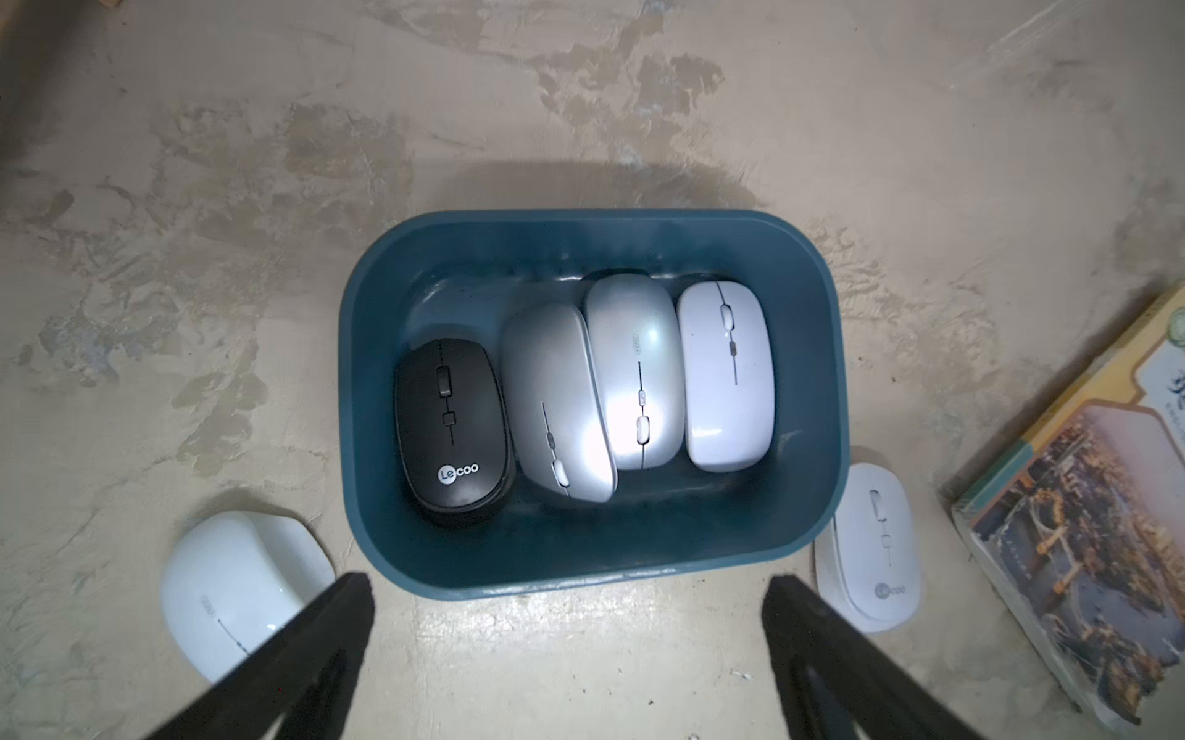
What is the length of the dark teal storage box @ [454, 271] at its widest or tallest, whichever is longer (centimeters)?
24 centimeters.
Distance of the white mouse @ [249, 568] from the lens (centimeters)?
20 centimeters.
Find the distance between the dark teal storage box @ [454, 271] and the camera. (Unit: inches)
9 inches.
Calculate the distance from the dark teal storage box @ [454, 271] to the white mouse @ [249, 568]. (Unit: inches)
7 inches.
